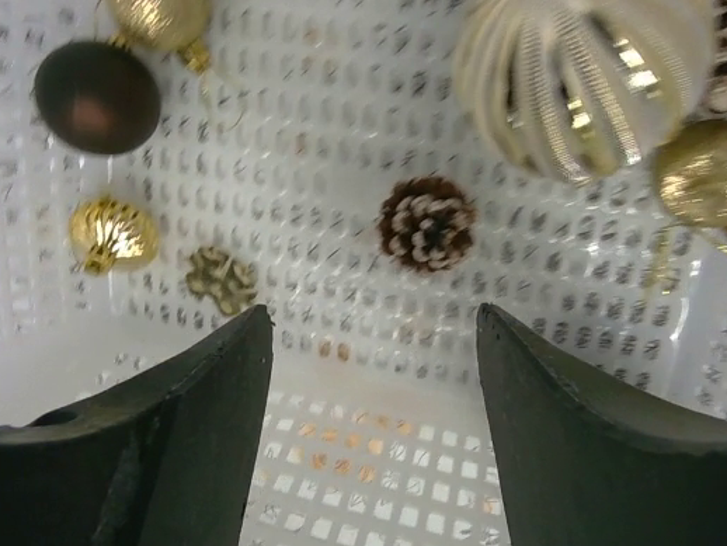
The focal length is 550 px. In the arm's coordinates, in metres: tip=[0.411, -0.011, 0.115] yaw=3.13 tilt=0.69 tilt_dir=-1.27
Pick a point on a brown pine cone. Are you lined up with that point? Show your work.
Brown pine cone: pixel (425, 219)
Spot straight below the gripper: (417, 260)
Error right in the image ≈ 0.003 m
Error up in the image ≈ 0.016 m
Image right, in the arm's axes = (cos(yaw), sin(yaw)) = (cos(3.13), sin(3.13)) = (-1.000, 0.012)
Image up, in the arm's axes = (-sin(yaw), cos(yaw)) = (-0.012, -1.000)
Move = error right × image right + error up × image up = 0.003 × (-1.000, 0.012) + 0.016 × (-0.012, -1.000) = (-0.003, -0.016) m
Goal = tip + move = (0.411, -0.011) + (-0.003, -0.016) = (0.408, -0.027) m
Distance to move = √((-0.003)² + (-0.016)²) = 0.016 m
Lined up (within 0.02 m)? 0.016 < 0.02, so yes
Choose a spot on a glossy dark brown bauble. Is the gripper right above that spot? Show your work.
Glossy dark brown bauble: pixel (96, 90)
Spot straight below the gripper: (417, 260)
Error right in the image ≈ -0.122 m
Error up in the image ≈ 0.067 m
Image right, in the arm's axes = (cos(yaw), sin(yaw)) = (cos(3.13), sin(3.13)) = (-1.000, 0.012)
Image up, in the arm's axes = (-sin(yaw), cos(yaw)) = (-0.012, -1.000)
Move = error right × image right + error up × image up = -0.122 × (-1.000, 0.012) + 0.067 × (-0.012, -1.000) = (0.121, -0.068) m
Goal = tip + move = (0.411, -0.011) + (0.121, -0.068) = (0.532, -0.079) m
Distance to move = √(0.121² + (-0.068)²) = 0.139 m
Lined up (within 0.02 m)? 0.139 ≥ 0.02, so no
